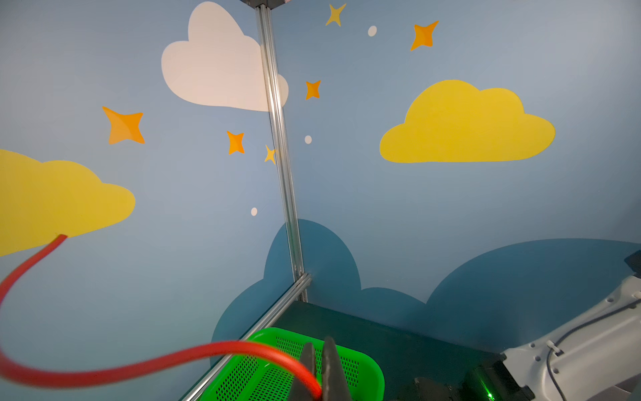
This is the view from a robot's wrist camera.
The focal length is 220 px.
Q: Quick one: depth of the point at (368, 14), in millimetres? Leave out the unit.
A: 560
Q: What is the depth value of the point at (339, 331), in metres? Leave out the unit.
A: 0.743
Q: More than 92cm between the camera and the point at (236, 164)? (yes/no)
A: No
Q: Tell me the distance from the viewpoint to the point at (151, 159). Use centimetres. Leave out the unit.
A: 44.3
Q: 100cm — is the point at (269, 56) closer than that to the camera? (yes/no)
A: Yes
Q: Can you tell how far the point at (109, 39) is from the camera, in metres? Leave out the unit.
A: 0.375
